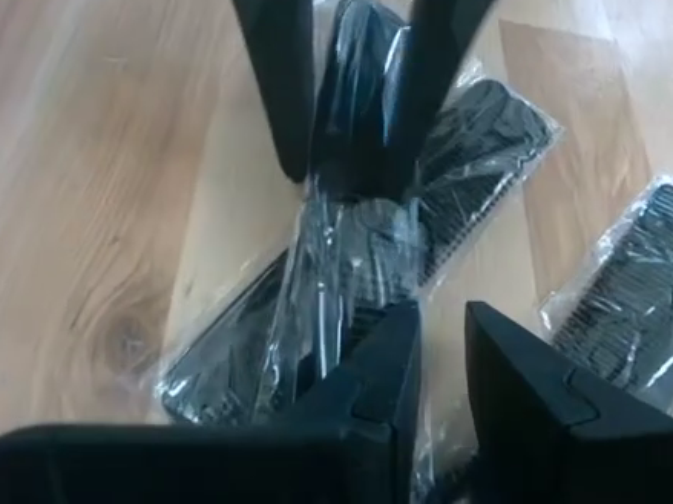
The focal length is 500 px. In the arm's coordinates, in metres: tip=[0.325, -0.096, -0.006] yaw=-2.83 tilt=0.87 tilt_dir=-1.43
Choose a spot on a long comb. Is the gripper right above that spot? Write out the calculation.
Long comb: at (356, 281)
Spot straight below the gripper: (437, 333)
Error right in the image ≈ -0.020 m
Error up in the image ≈ 0.009 m
Image right, in the arm's axes = (cos(yaw), sin(yaw)) = (cos(-2.83), sin(-2.83)) = (-0.952, -0.307)
Image up, in the arm's axes = (-sin(yaw), cos(yaw)) = (0.307, -0.952)
Move = error right × image right + error up × image up = -0.020 × (-0.952, -0.307) + 0.009 × (0.307, -0.952) = (0.022, -0.002) m
New position = tip + move = (0.325, -0.096) + (0.022, -0.002) = (0.347, -0.098) m
Length of the move = √(0.022² + (-0.002)²) = 0.022 m
Lined up (within 0.02 m)? 0.022 ≥ 0.02, so no
